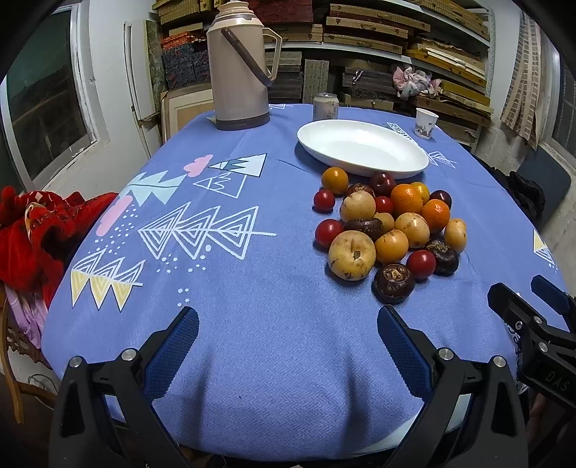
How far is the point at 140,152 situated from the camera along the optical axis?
3.966 feet

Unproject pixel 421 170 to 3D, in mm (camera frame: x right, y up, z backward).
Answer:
(215, 123, -300)

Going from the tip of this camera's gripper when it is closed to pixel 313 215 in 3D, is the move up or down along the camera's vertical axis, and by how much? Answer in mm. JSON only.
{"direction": "up", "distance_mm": 73}

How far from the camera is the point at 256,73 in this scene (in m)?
0.412

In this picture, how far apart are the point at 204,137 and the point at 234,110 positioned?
4.19 inches

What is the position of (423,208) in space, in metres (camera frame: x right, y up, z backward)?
(0.170, 0.046, -0.240)

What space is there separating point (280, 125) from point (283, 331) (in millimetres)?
527

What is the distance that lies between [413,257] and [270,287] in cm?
14.6

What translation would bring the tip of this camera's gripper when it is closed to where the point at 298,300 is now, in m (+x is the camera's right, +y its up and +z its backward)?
(0.009, -0.015, -0.065)

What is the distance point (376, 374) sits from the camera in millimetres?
144

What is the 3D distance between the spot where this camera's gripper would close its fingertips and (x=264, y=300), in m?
0.071

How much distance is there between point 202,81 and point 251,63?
3.949 ft

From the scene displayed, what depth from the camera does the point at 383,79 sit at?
1085 millimetres

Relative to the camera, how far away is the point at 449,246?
0.210 metres

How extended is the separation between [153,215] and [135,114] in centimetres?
142.1

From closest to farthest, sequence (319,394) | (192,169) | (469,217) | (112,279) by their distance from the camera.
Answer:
(319,394)
(112,279)
(469,217)
(192,169)

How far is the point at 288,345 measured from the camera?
6.54 inches

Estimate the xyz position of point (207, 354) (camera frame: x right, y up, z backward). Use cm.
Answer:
(-6.7, -9.0, -15.8)

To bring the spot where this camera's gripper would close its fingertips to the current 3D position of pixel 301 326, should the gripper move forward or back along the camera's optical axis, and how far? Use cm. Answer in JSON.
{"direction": "forward", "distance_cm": 4.7}

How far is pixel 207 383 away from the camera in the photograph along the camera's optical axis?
14.0 cm

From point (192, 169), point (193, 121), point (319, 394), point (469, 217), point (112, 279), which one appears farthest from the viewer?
point (193, 121)

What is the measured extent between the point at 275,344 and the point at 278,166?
29.2cm

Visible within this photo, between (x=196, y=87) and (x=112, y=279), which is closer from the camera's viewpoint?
(x=112, y=279)

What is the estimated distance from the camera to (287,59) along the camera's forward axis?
107.9 cm

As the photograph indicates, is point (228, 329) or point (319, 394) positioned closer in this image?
point (319, 394)

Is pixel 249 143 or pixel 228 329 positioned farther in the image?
pixel 249 143

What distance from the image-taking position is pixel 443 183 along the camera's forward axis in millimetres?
343
